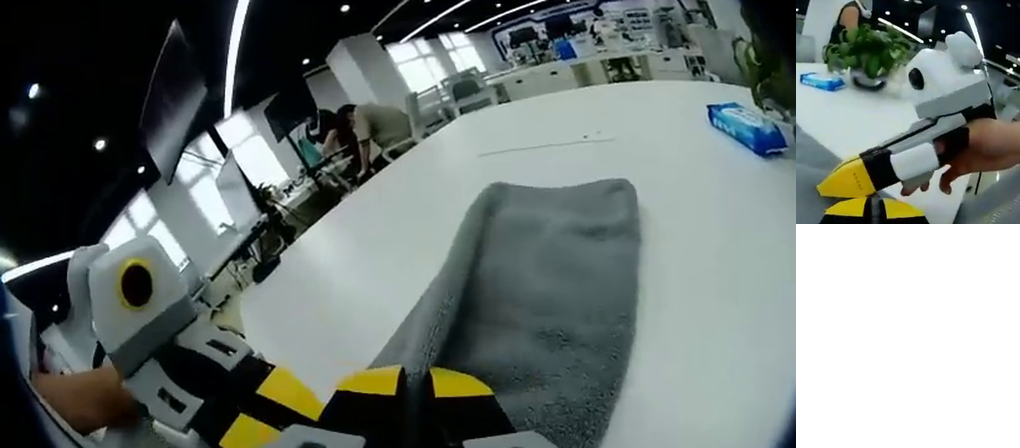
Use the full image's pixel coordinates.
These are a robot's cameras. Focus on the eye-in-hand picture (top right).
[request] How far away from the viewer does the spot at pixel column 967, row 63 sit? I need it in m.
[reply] It's 0.150m away.
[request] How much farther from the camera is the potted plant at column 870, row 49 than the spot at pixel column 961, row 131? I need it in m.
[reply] 0.522m farther.
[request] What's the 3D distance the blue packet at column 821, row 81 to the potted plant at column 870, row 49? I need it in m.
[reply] Straight line: 0.237m.
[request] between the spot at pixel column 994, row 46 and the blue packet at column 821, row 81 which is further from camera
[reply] Farther: the spot at pixel column 994, row 46
